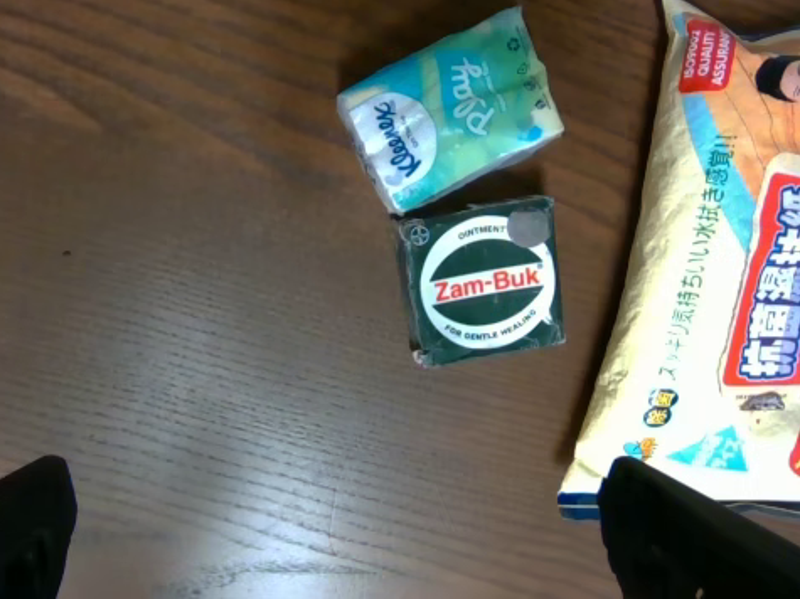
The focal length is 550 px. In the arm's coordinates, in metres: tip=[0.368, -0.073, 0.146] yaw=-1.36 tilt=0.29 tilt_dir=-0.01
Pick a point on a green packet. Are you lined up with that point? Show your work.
Green packet: at (450, 113)
Spot straight below the gripper: (308, 311)
Offset right in the image: about 0.051 m
Offset up in the image: about 0.082 m
Image right, in the arm's axes = (cos(yaw), sin(yaw)) = (cos(-1.36), sin(-1.36)) = (0.209, -0.978)
Image up, in the arm's axes = (-sin(yaw), cos(yaw)) = (0.978, 0.209)
Move = offset right * image right + offset up * image up = 0.051 * (0.209, -0.978) + 0.082 * (0.978, 0.209) = (0.091, -0.033) m
New position = tip + move = (0.368, -0.073) + (0.091, -0.033) = (0.459, -0.106) m
Distance to move = sqrt(0.091^2 + (-0.033)^2) = 0.097 m
Lined up (within 0.02 m)? 0.097 >= 0.02, so no
